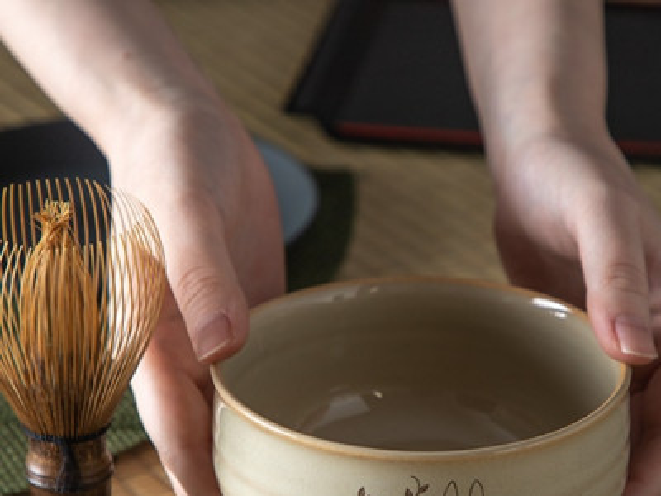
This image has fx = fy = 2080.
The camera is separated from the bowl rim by 58cm.
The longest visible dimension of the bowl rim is 12cm.
